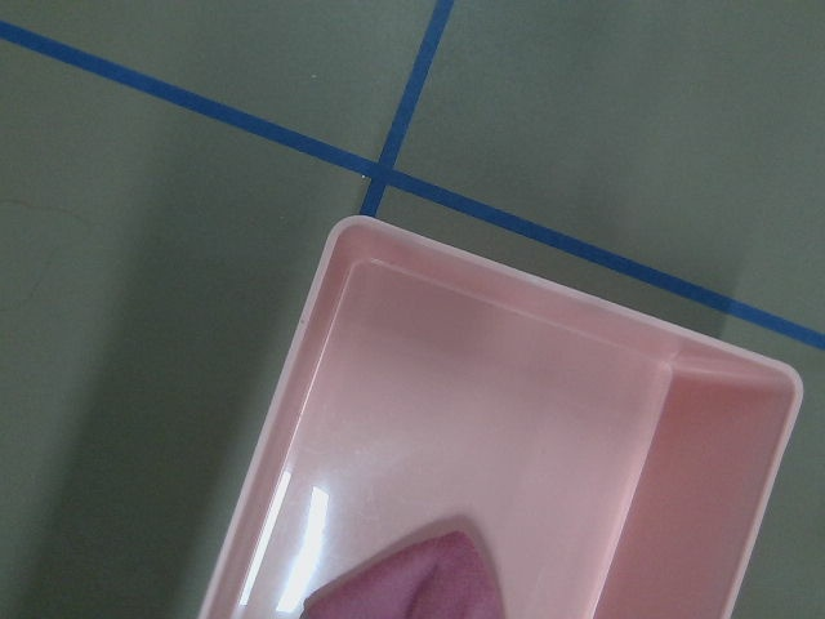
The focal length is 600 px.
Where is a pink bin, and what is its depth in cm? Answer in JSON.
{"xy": [597, 439], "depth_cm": 38.2}
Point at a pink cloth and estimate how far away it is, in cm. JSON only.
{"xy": [436, 579], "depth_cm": 35.8}
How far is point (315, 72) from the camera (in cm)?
36.8
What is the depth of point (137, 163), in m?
0.359
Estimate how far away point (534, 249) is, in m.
0.380
